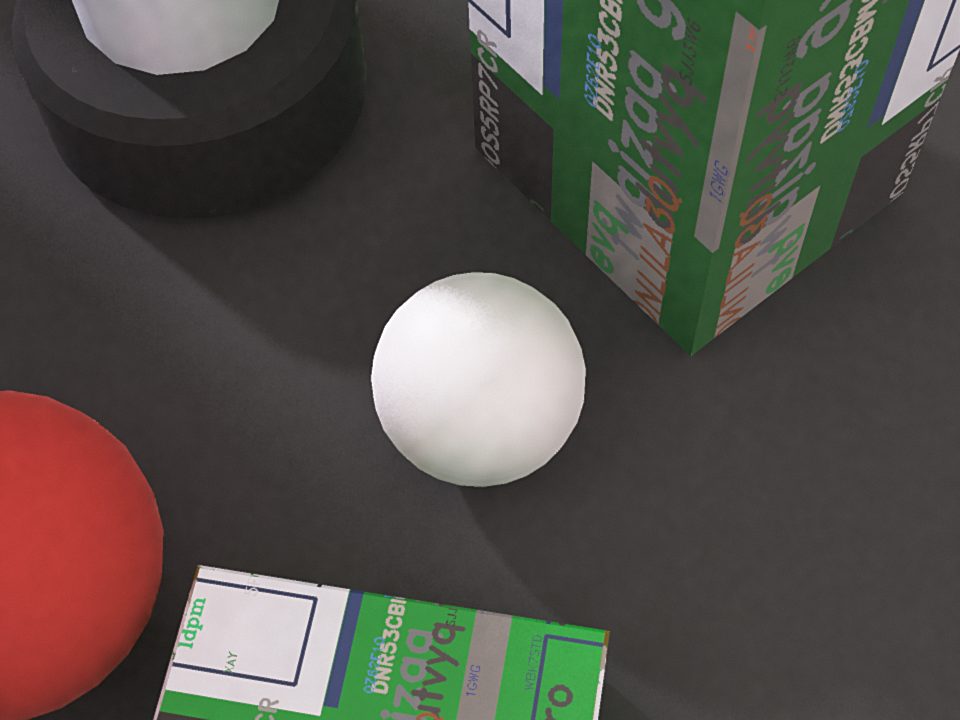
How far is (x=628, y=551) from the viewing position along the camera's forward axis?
0.292 meters

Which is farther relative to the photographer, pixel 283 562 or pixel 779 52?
pixel 283 562

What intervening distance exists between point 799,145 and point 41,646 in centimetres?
16.2

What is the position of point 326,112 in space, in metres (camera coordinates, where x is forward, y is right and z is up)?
(0.323, -0.035, 0.056)

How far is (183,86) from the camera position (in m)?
0.309

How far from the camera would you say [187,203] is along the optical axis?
0.325 meters

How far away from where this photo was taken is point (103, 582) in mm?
247

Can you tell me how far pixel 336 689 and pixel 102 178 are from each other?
138 millimetres

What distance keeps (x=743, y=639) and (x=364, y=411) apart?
0.092 meters

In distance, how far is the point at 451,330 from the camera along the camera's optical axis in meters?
0.269

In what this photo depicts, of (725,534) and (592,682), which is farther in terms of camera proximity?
(725,534)

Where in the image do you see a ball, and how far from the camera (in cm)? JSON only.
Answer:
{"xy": [478, 379], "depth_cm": 26.6}

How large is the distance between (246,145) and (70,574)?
110mm

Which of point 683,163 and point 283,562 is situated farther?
point 283,562

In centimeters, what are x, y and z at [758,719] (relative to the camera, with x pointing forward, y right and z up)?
(27.4, 5.3, -6.9)

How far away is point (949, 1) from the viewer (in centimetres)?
26.7

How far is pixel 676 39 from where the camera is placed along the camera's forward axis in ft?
0.796

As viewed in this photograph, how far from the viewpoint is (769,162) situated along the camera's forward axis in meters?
0.264
